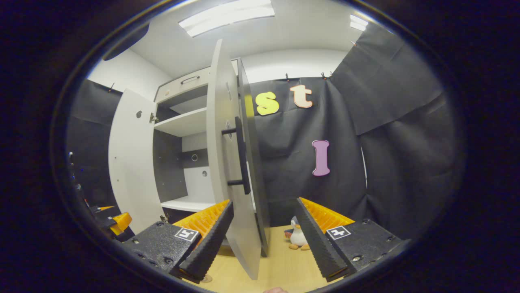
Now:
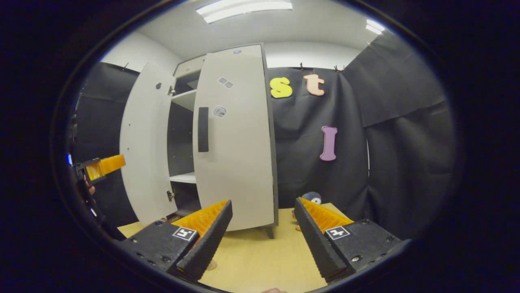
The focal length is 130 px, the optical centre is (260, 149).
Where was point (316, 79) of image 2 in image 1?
[303, 89]
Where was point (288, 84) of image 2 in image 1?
[274, 99]
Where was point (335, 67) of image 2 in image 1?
[322, 74]
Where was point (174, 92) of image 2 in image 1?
[156, 120]
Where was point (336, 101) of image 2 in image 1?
[326, 111]
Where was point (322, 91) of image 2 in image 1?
[310, 102]
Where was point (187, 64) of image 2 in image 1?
[166, 88]
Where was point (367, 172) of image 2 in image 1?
[364, 182]
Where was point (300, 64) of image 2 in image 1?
[286, 75]
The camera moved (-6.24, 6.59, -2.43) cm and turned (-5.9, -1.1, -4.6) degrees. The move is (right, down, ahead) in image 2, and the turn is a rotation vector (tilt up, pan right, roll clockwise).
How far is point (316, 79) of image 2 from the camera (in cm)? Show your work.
In image 1: (303, 89)
Lens distortion: too large to triangulate
Depth by eye ≈ 88.5 cm
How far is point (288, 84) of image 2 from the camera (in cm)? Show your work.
In image 1: (274, 99)
Lens distortion: too large to triangulate
Depth by eye ≈ 93.7 cm
